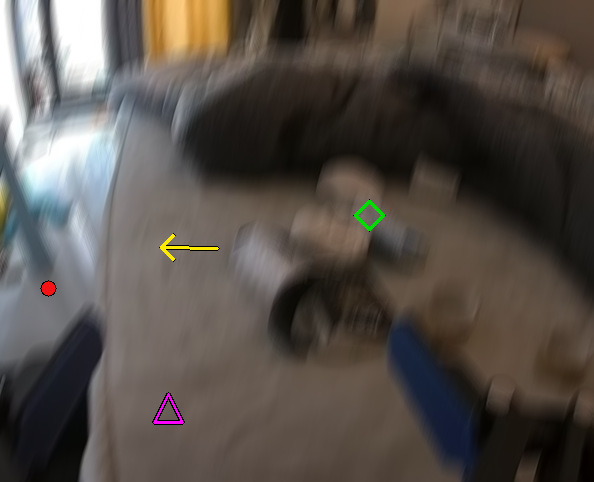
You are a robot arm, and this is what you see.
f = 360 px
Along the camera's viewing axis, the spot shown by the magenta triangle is 18 centimetres out.
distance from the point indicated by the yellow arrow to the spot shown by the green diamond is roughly 19 centimetres
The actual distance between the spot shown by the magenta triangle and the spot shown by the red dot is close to 85 centimetres.
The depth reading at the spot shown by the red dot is 80 centimetres.
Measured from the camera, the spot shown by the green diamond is 32 centimetres away.
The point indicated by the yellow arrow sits 30 centimetres from the camera.
